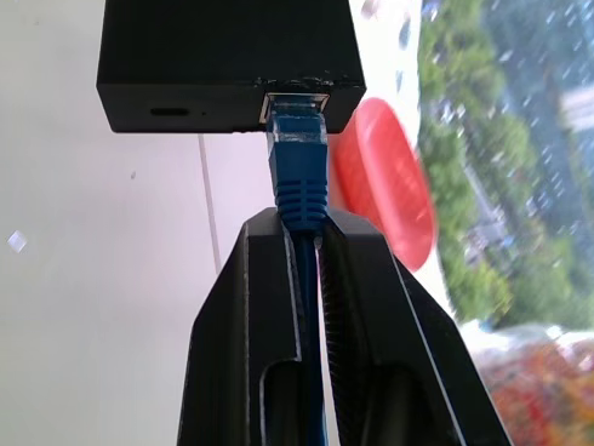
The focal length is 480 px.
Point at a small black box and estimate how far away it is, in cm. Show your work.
Position in the image: (215, 27)
Edges: (102, 35), (355, 43)
Apparent size = √((355 − 102)² + (43 − 35)²) = 253 px
Real size ≈ 5.7 cm
Depth = focal length × real size ÷ apparent size = 480 × 5.7 ÷ 253 = 10.8 cm
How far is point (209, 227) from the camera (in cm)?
25.6
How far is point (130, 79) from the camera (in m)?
0.099
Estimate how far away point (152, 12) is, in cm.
10.7
